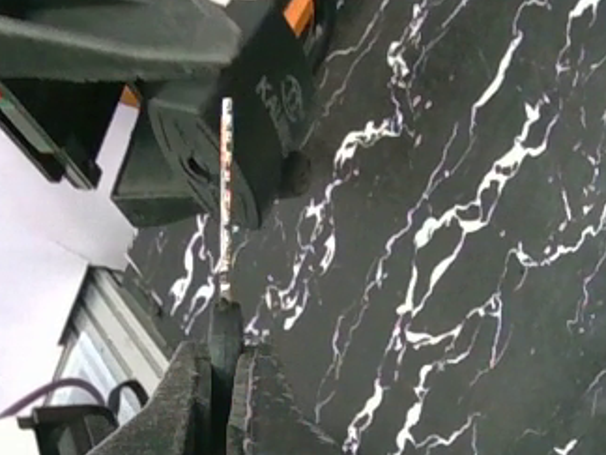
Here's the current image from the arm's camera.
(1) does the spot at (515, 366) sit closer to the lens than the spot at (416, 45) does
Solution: Yes
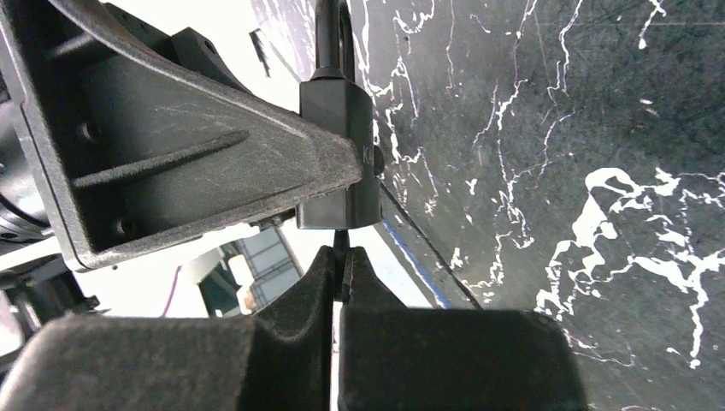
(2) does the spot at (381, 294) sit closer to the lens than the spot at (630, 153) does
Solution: Yes
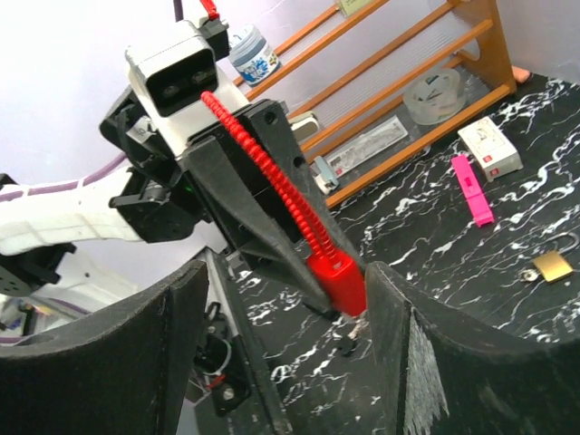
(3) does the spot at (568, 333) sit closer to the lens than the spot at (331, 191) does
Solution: Yes
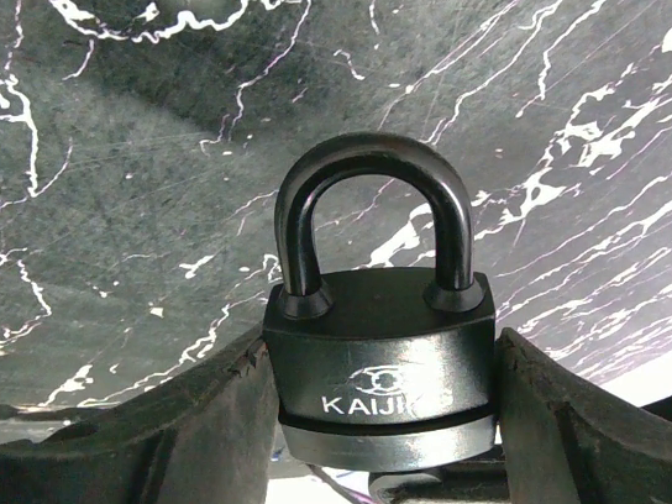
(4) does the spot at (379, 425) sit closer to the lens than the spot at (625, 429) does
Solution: No
